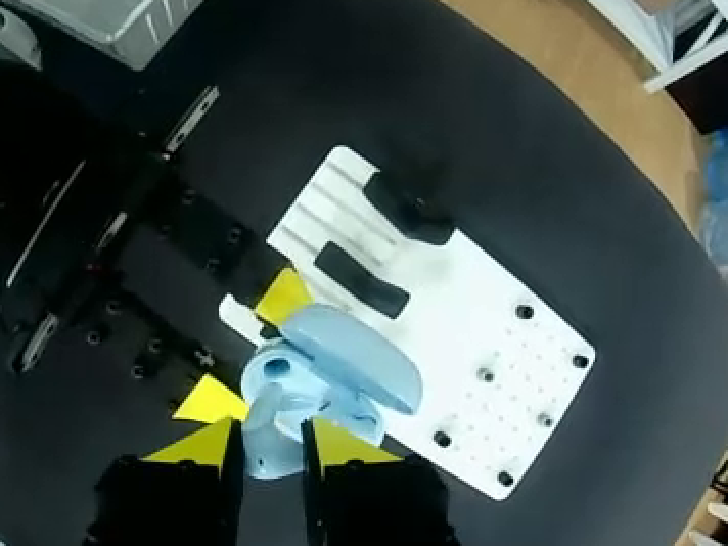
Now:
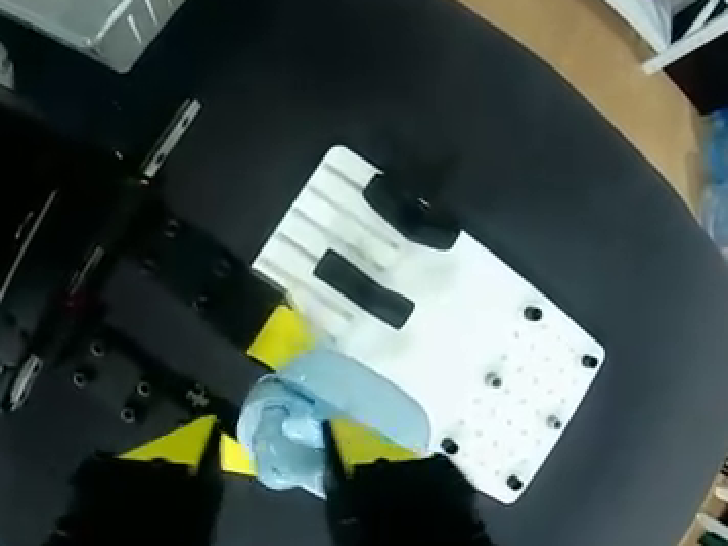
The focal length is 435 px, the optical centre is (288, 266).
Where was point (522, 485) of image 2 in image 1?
[513, 482]
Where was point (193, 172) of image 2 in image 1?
[202, 166]
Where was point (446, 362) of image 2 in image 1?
[440, 356]
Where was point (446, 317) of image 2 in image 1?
[441, 310]
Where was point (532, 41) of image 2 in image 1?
[536, 59]
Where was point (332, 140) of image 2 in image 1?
[335, 140]
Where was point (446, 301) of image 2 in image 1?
[441, 295]
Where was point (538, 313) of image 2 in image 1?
[530, 312]
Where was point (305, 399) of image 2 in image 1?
[305, 349]
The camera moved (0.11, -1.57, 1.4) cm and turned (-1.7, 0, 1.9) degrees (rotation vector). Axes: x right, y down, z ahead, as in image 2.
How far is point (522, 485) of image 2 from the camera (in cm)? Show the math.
Match in image 1: (513, 482)
Lens distortion: too large to triangulate
Depth ≈ 29.0 cm
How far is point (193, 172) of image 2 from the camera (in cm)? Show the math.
Match in image 1: (202, 166)
Lens distortion: small
With the camera's turn undone = (202, 166) rotated by (1.7, 0, -1.9) degrees = (198, 155)
Parallax in y = 155 - 172 = -17 px
Pixels from centre = 155 - 266 = -111 px
Depth = (focal length * move down - pixels from centre * move ahead) / parallax = (435 * (-1.57) - (-111) * 1.4) / (-17) = (-682.95 - (-155.4)) / (-17) = -527.55 / (-17) = 31.0 cm
